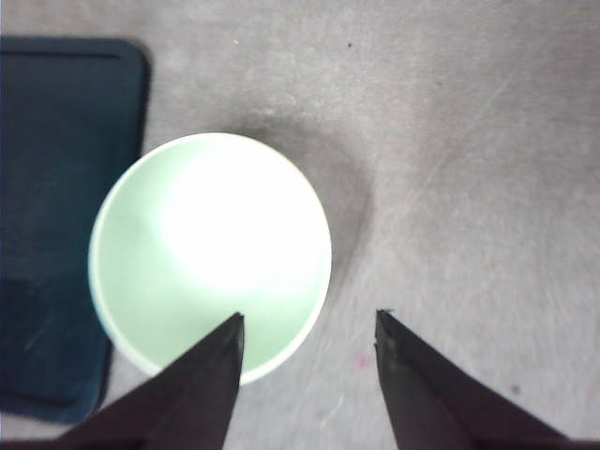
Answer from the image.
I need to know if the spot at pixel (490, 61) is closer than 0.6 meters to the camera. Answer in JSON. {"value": true}
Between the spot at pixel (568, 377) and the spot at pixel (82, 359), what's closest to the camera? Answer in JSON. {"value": "spot at pixel (568, 377)"}
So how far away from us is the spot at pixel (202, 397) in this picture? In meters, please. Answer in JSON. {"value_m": 0.086}
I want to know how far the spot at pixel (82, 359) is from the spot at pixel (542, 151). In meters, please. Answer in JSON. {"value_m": 0.327}
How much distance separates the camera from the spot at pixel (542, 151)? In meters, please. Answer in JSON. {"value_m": 0.258}
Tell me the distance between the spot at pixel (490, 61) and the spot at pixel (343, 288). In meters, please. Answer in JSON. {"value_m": 0.170}
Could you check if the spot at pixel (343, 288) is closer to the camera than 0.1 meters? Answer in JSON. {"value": false}
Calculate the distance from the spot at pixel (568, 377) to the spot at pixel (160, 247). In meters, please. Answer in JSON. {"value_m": 0.262}
